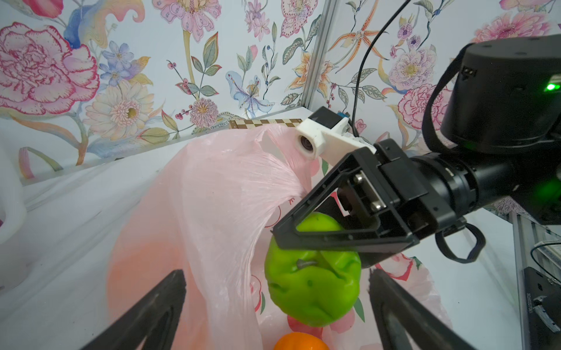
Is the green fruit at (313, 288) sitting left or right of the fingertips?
The side of the gripper that the green fruit at (313, 288) is on is the right.
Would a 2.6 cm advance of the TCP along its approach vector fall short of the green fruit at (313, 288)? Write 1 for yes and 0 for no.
0
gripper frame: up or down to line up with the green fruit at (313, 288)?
In the gripper's own frame, pointing straight at the green fruit at (313, 288) requires the gripper to move down.
